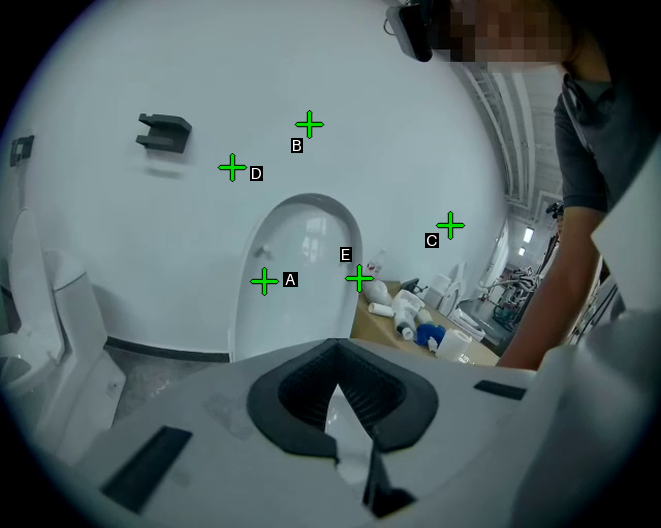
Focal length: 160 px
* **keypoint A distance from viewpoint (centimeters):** 36.4
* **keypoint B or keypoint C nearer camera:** keypoint B
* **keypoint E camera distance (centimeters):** 49.7
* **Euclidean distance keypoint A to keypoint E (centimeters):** 29.0
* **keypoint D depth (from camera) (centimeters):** 42.0
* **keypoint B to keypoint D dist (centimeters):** 31.6
